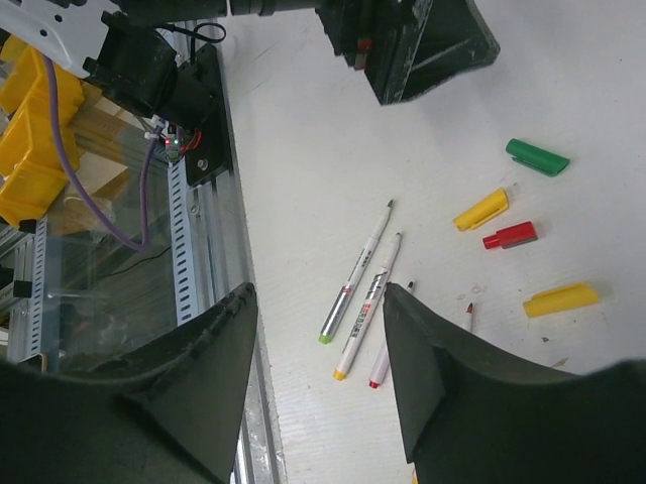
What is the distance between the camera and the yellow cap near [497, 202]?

Around 0.280 m.

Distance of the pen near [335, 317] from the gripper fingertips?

That's about 0.192 m.

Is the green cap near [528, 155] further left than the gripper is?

nope

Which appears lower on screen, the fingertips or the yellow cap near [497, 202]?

In the photo, the fingertips appear lower than the yellow cap near [497, 202].

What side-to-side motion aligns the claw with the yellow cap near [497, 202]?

0.125 m to the right, roughly.

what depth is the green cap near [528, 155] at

Roughly 0.276 m.

